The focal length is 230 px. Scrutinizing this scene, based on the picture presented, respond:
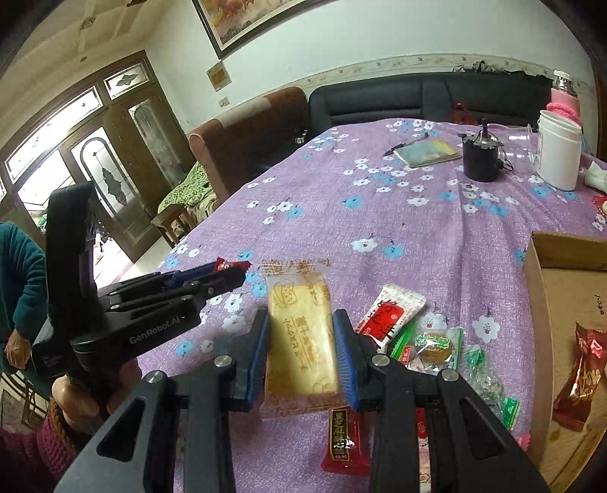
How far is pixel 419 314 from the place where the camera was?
0.167 metres

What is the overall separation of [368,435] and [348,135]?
0.611 metres

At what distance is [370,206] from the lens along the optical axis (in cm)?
28.6

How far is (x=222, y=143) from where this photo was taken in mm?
1193

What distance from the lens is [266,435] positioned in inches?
5.21

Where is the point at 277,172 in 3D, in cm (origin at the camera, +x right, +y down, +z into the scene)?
(-5.2, -17.5, 47.2)

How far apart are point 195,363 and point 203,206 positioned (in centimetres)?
167.3

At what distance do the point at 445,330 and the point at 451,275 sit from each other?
5.3cm

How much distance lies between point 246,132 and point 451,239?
1.402 m

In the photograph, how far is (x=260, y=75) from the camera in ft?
5.343

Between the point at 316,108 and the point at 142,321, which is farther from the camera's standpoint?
the point at 316,108

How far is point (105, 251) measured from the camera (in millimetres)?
3026

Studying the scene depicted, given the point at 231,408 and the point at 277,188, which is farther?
the point at 277,188

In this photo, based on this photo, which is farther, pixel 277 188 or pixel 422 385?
pixel 277 188

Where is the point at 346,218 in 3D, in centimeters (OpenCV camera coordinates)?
(5.6, -4.6, 28.8)

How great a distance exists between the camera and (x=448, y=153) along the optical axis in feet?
1.035

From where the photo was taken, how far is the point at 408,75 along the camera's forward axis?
985 millimetres

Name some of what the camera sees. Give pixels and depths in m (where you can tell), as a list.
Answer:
- red packet (586, 360)
- cardboard box (562, 262)
- white-and-red packet (391, 315): 0.161 m
- green-edged sweet (434, 347): 0.127 m
- long yellow cake packet (302, 334): 0.114 m
- dark red bar (343, 442): 0.105 m
